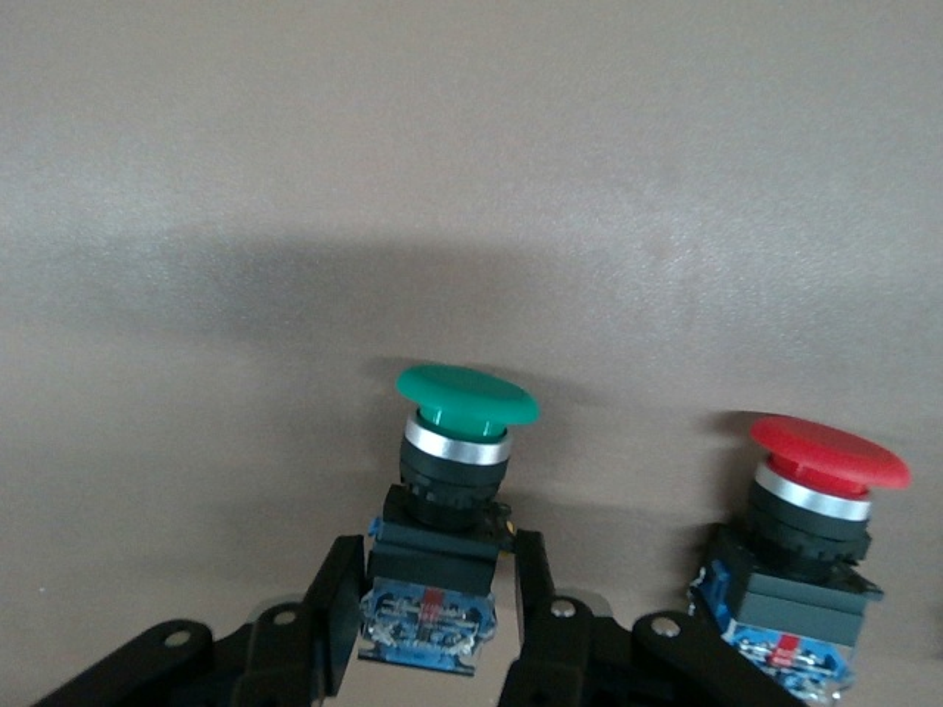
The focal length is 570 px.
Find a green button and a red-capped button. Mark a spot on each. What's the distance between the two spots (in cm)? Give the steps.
Green button: at (466, 404), depth ≈ 14.8 cm
Red-capped button: at (827, 460), depth ≈ 14.6 cm
Gap across the image ≈ 9.4 cm
Depth gap = 14.8 - 14.6 = 0.2 cm
Distance = √(gap across the image² + depth gap²) = √(9.4² + 0.2²) = 9.4 cm
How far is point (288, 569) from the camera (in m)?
0.186
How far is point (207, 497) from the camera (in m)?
0.185
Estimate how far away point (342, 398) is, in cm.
17.7
